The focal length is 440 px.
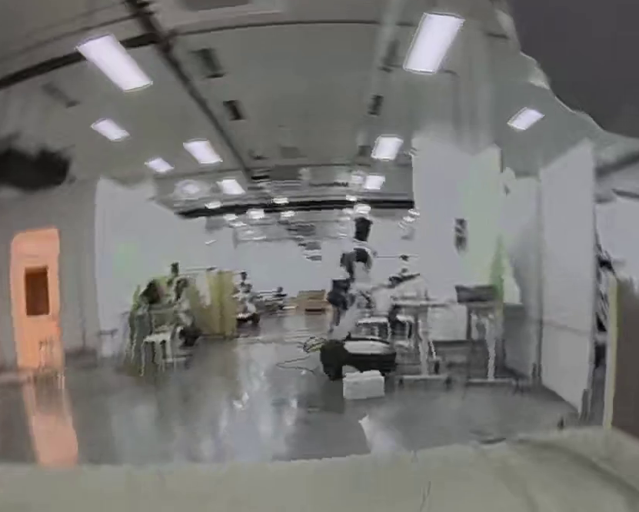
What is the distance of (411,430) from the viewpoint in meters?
2.407

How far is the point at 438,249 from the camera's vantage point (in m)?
5.685

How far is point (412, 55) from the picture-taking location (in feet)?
14.433

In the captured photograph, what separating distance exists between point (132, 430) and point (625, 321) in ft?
10.147

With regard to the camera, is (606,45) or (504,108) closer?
(606,45)

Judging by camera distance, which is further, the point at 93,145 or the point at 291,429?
the point at 93,145

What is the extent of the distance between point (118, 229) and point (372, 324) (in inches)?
176.00

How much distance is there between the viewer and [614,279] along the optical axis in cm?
92.2

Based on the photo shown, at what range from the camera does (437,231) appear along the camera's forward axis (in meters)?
5.738

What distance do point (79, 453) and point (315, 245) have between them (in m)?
5.005

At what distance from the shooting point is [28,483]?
74.7 cm

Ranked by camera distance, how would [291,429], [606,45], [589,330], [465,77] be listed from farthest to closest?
[465,77], [291,429], [589,330], [606,45]

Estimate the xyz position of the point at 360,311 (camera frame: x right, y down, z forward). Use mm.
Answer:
(376, 509, 4025)

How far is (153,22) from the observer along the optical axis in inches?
156.82

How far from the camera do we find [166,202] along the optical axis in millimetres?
7041

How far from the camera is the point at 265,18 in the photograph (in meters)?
5.251

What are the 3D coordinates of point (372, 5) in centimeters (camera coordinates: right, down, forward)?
(53.9, -311.3, 491.9)

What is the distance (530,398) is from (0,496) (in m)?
3.208

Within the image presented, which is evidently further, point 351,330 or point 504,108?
point 504,108

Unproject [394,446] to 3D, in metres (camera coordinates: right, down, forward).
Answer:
(0.404, 1.021, 2.183)

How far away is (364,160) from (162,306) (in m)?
3.859

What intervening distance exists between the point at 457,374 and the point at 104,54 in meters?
4.675

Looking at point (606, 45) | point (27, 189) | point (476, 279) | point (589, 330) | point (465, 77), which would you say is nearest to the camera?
point (606, 45)
